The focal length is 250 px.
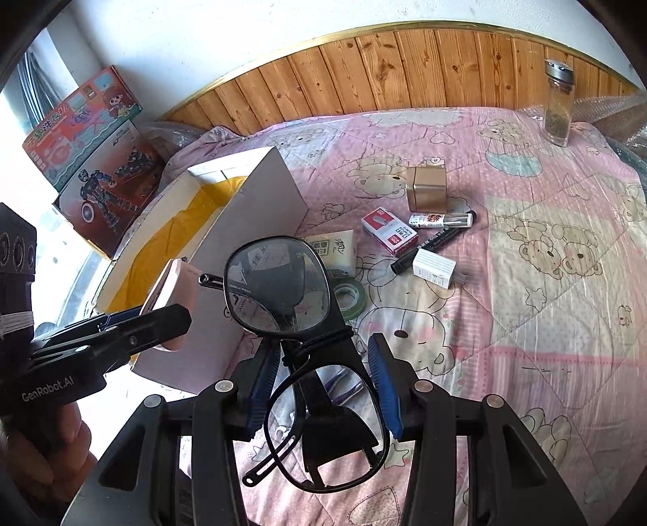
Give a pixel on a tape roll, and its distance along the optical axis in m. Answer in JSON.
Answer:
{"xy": [350, 300], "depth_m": 0.275}

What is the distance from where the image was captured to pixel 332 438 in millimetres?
96

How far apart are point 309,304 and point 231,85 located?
2.533ft

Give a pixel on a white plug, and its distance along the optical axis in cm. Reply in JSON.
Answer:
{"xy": [435, 267], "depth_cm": 22.9}

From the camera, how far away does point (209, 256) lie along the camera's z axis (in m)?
0.232

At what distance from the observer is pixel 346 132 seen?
502 mm

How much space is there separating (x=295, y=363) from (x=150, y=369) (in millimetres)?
178

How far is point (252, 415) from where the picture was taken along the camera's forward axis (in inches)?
2.75

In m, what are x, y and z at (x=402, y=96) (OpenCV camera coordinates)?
(0.198, -0.441, 0.479)

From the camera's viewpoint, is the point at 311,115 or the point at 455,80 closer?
the point at 455,80

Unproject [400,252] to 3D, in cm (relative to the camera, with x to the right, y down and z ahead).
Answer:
(8.9, -2.5, 27.7)

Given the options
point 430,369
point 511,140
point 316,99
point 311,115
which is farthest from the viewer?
point 311,115

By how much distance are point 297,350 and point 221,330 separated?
0.629ft

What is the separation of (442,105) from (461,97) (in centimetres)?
5.7

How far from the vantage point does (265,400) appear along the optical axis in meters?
0.083

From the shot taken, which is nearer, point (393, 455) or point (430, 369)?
point (393, 455)

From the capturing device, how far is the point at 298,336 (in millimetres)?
107

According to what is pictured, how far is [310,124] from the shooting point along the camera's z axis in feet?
1.955

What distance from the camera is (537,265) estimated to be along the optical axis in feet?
0.684
